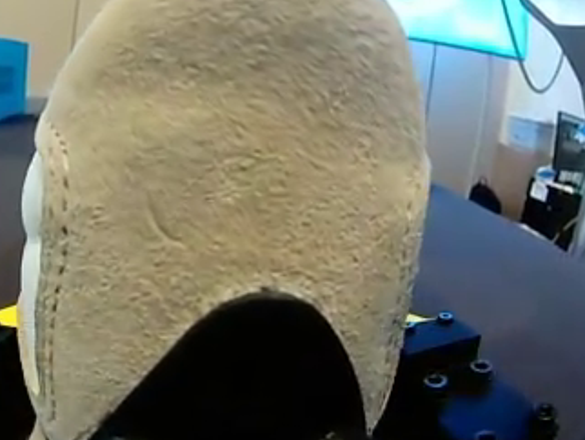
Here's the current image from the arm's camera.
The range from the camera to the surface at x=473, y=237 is 0.326 metres.
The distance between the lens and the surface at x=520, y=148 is 2.518 metres.
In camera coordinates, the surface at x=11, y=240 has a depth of 0.178 metres.
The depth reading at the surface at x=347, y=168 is 0.053 metres.
